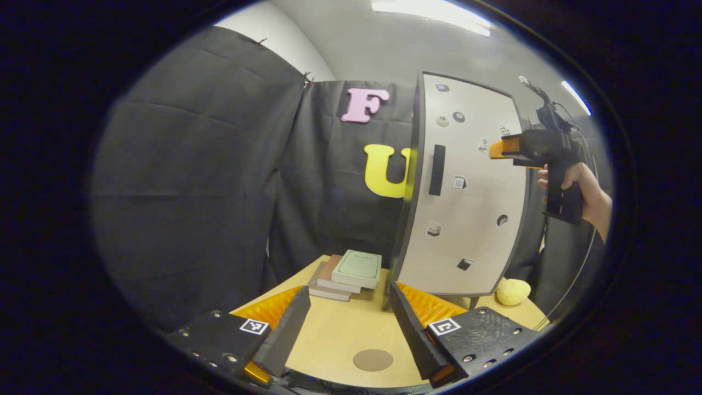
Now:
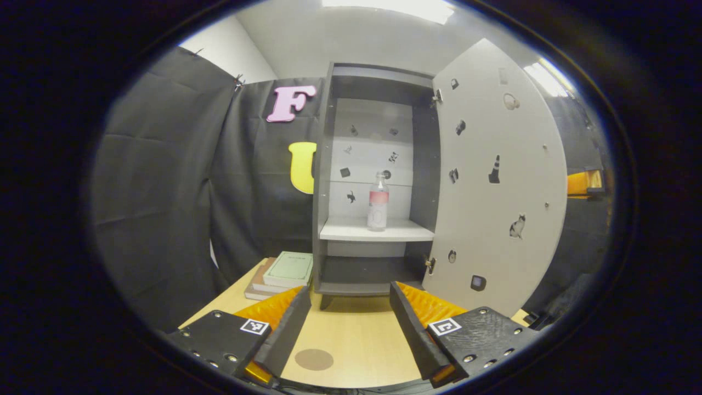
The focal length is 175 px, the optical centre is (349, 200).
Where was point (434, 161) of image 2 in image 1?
hidden
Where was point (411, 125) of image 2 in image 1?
hidden
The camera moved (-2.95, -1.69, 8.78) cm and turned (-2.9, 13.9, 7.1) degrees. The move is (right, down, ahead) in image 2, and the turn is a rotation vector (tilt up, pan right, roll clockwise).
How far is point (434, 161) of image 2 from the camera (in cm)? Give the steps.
Match in image 1: hidden, so can't triangulate
Depth: about 52.8 cm
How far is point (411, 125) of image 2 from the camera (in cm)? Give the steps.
Match in image 1: hidden, so can't triangulate
Depth: about 72.0 cm
